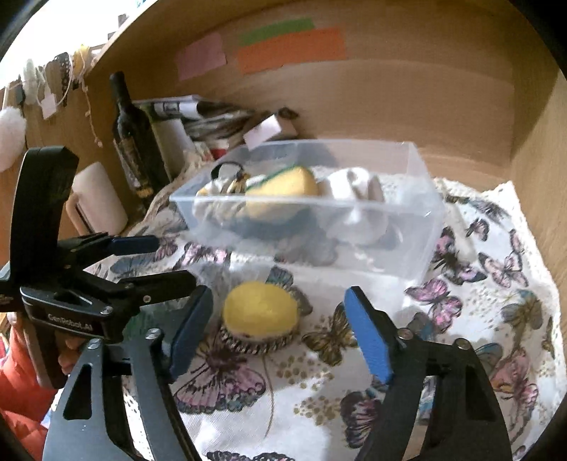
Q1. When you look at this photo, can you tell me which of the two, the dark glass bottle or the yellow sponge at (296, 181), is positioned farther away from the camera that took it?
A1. My answer is the dark glass bottle.

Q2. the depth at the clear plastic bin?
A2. The camera is 147 mm from the clear plastic bin.

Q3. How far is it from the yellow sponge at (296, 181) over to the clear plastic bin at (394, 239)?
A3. 88 mm or so.

